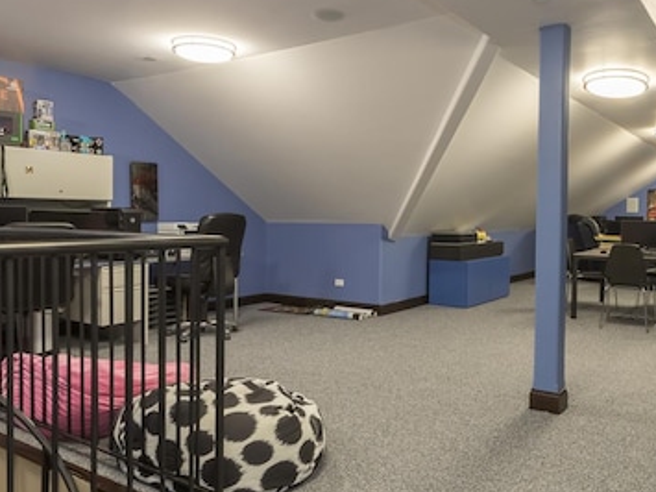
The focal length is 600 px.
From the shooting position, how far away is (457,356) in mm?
4913

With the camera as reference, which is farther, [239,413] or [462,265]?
[462,265]

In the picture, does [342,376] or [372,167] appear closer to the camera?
[342,376]

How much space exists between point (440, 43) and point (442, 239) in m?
3.40

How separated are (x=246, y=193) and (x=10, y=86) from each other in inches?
114

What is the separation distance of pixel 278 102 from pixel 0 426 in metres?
3.54

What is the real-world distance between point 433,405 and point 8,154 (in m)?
3.93

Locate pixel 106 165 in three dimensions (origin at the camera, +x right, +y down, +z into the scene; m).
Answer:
(-2.04, -0.75, 5.80)

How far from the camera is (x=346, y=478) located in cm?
269

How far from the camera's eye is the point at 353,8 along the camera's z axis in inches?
163

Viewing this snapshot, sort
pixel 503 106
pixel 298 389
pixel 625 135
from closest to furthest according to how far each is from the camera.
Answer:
pixel 298 389
pixel 503 106
pixel 625 135

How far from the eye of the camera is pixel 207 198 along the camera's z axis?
23.8ft

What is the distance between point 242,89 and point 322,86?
2.87 ft

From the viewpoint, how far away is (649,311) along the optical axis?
6.95 m

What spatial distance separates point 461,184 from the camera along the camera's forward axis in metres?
6.73

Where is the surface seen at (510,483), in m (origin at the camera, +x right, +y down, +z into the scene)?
(0.81, 1.04, 2.60)

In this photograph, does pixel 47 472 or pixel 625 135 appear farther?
pixel 625 135

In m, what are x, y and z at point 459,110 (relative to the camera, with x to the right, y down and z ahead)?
(1.15, -1.18, 5.16)

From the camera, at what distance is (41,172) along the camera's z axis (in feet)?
17.5

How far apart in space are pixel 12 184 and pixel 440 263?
4.65 metres

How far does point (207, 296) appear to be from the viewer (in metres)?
5.97

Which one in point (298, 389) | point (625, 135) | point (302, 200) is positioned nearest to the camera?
point (298, 389)

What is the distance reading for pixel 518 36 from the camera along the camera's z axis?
403cm
